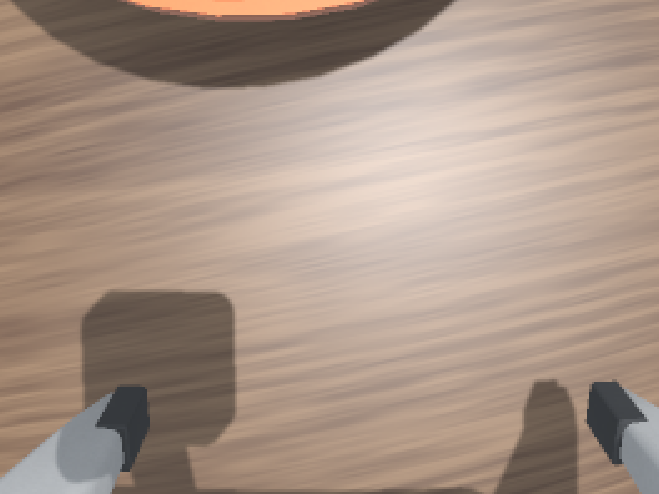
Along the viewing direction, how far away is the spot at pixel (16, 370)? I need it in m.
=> 0.196 m from the camera.
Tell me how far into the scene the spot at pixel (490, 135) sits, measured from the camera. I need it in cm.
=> Its depth is about 20.2 cm.
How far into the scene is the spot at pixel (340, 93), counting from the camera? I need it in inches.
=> That's 7.9 in.
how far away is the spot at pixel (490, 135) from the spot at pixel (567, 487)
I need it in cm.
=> Estimated: 9.6 cm.
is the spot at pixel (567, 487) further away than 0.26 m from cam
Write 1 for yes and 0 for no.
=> 0
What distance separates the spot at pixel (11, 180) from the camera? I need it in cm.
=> Depth: 19.7 cm.
